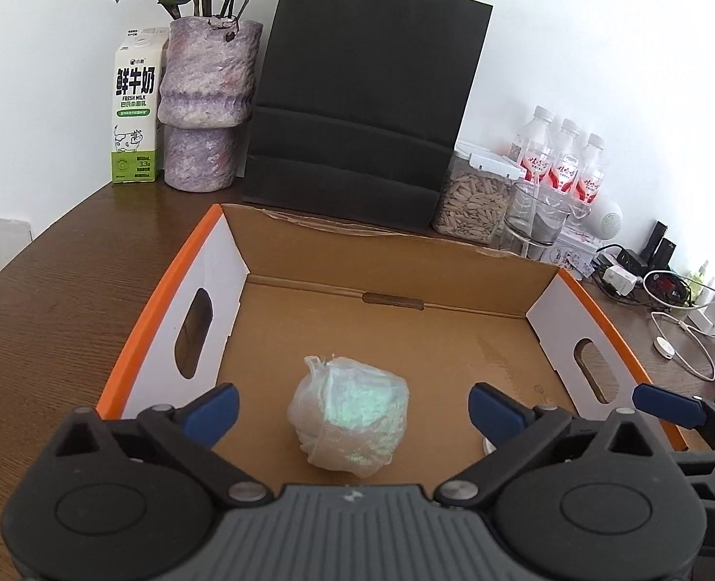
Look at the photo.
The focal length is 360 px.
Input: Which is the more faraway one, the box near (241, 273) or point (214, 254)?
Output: Probably the box near (241, 273).
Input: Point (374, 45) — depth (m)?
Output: The depth is 0.359m.
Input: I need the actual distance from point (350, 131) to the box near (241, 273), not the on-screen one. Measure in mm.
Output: Around 235mm.
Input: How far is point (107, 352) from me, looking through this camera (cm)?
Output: Point (107, 352) sits about 21.2cm away.
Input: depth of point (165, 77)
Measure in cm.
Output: 36.2cm or so.
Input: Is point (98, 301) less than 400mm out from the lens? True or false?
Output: True
